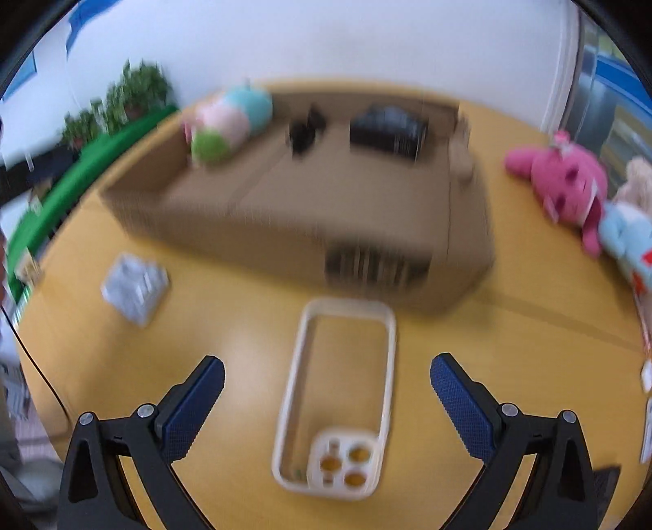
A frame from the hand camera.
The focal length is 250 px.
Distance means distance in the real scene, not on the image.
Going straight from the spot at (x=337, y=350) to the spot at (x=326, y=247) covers 0.086 metres.
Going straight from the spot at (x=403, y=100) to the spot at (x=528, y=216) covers 0.259 metres.
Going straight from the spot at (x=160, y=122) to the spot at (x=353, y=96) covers 1.126 metres.
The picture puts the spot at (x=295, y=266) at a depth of 0.175 metres.
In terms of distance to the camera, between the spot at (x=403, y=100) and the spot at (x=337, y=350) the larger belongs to the spot at (x=403, y=100).
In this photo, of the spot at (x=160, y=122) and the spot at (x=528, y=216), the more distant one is the spot at (x=160, y=122).
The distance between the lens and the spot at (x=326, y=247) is 0.143 metres.
